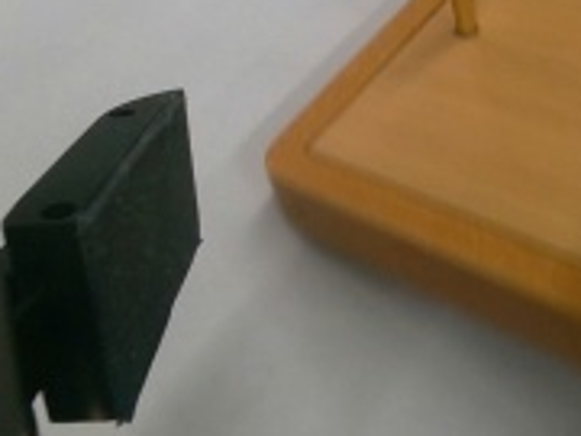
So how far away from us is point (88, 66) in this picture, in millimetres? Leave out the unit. 180
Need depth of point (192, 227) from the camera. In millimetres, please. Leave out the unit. 107
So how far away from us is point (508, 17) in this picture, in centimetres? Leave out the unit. 18
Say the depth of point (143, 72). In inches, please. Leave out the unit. 7
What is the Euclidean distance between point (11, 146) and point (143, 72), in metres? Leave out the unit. 0.04
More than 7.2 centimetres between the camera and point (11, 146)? yep
